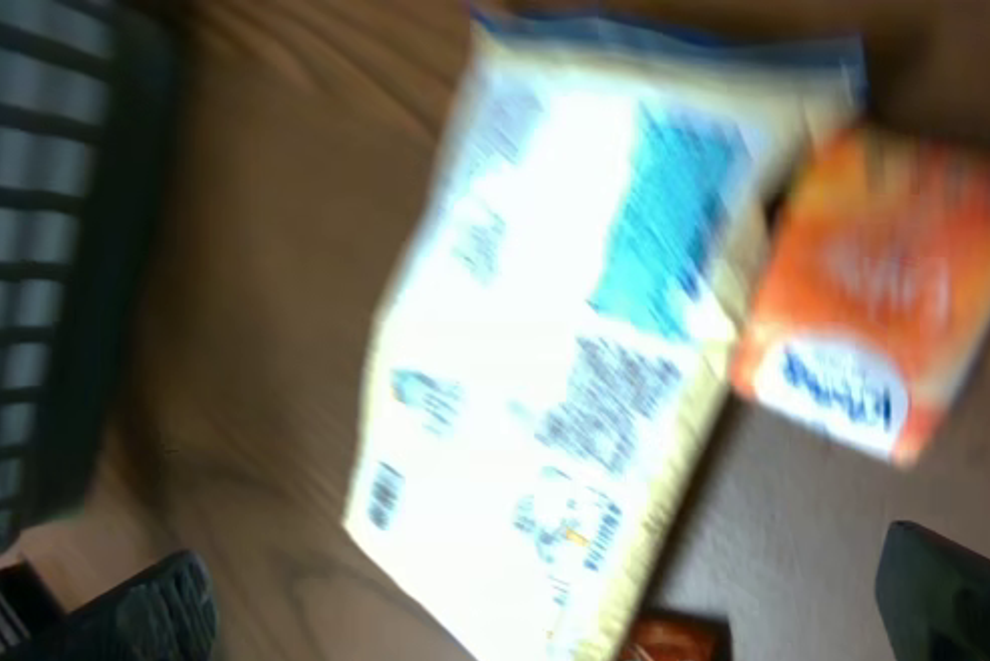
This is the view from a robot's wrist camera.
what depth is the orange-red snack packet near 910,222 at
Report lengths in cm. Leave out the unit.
15.3
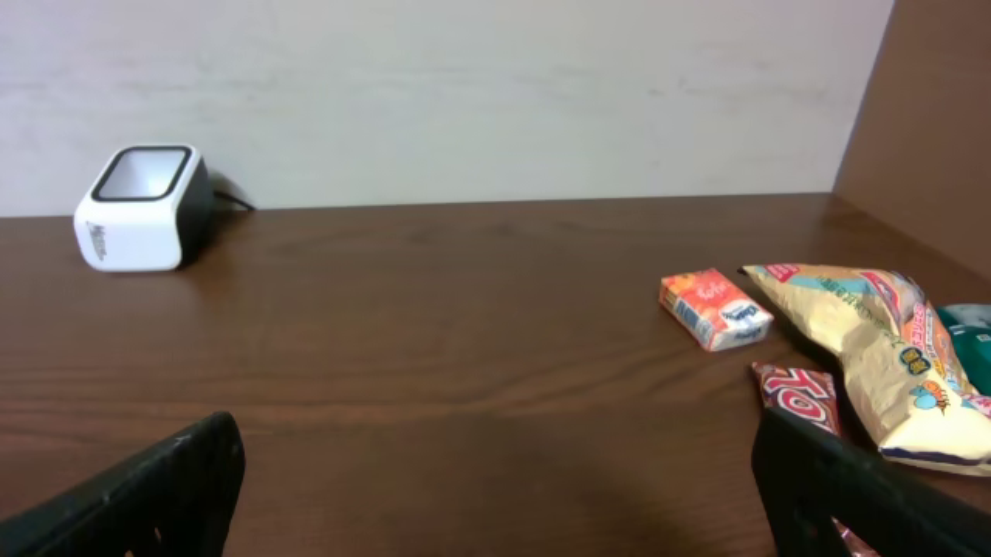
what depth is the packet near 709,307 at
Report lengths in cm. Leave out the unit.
39.8
